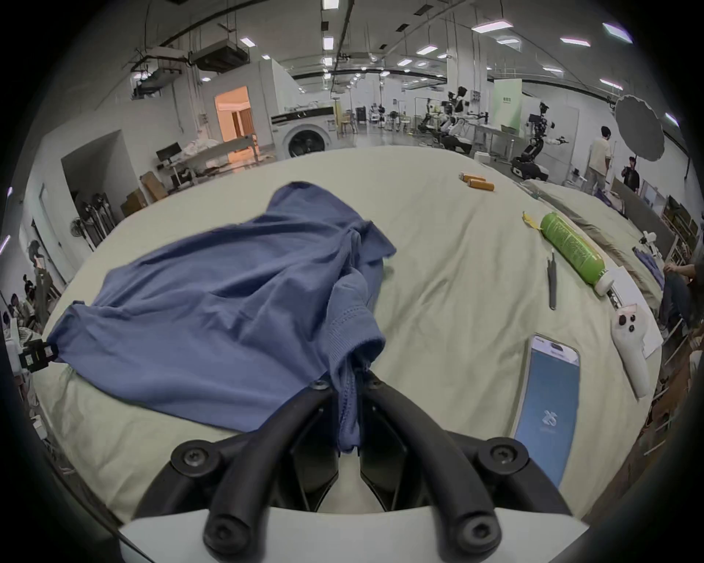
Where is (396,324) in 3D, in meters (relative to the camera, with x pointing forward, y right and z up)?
(0.187, 0.041, -0.039)

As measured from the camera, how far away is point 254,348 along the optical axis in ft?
0.424

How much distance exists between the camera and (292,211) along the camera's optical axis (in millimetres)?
316

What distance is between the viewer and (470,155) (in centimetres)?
356.4

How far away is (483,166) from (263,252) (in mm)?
828

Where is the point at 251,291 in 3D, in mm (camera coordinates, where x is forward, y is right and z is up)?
(164, -86, -8)

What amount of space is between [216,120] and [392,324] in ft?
25.470

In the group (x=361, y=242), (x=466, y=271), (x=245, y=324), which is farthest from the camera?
(x=466, y=271)

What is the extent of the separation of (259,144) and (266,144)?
0.242 meters

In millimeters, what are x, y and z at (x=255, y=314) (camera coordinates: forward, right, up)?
(140, -70, -23)

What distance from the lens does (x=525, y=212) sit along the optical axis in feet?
1.024

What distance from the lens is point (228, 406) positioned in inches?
4.00

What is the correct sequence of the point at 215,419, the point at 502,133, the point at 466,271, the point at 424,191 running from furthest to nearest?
the point at 502,133 → the point at 424,191 → the point at 466,271 → the point at 215,419

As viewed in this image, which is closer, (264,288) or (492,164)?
(264,288)

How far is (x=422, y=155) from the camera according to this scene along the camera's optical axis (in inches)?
26.72

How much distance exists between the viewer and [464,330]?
174 millimetres

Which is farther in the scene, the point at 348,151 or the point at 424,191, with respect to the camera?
the point at 348,151

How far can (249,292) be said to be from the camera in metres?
0.164

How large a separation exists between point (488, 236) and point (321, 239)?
253mm

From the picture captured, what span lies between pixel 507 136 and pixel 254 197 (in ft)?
17.127

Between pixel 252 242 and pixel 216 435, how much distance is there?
23.3 centimetres

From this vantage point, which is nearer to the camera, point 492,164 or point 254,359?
point 254,359

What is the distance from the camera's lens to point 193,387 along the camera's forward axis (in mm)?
102
